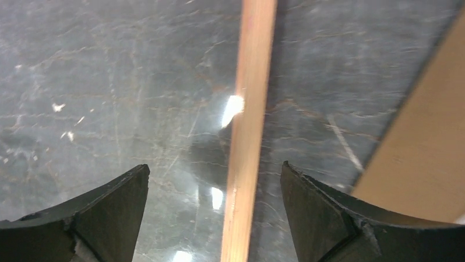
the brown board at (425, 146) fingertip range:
13.7 cm
